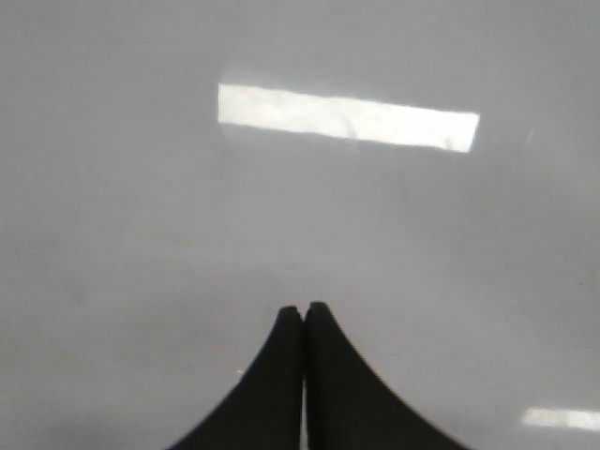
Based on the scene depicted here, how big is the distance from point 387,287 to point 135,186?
0.119 meters

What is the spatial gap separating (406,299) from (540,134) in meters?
0.106

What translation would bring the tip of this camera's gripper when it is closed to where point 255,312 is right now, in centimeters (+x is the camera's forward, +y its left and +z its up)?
(7.6, 2.1, -0.9)

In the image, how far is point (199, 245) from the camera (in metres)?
0.195

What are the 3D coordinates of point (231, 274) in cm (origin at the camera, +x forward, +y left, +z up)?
(19.4, 3.1, -2.5)

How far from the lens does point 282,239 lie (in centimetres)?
19.9

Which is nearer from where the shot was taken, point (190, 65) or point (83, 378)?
point (83, 378)

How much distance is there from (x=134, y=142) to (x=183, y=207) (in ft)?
0.125

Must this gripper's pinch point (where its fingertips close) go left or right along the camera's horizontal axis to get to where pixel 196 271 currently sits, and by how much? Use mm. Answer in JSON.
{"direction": "left", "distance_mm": 46}

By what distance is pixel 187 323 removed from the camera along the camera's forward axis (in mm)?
192

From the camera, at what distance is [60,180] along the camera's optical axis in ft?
0.652

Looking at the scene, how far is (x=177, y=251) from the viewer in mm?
194

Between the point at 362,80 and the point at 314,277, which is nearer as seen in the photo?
the point at 314,277

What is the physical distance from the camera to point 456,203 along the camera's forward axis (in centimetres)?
21.5

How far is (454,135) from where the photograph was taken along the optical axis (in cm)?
22.1

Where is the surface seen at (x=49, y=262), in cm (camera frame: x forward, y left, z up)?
(19.3, 10.6, -1.9)

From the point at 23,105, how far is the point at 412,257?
0.614 ft

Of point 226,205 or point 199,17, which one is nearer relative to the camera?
point 226,205

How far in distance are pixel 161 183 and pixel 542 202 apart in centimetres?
17.5

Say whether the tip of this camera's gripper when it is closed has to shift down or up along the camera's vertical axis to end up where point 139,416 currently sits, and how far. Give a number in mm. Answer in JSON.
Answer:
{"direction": "down", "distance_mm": 51}

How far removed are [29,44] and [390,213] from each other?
0.606 feet

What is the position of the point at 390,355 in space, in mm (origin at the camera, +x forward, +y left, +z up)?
(200, -38, -61)

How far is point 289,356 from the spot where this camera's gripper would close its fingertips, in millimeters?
30

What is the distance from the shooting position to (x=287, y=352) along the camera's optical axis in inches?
3.50

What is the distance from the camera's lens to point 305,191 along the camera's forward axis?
205 mm
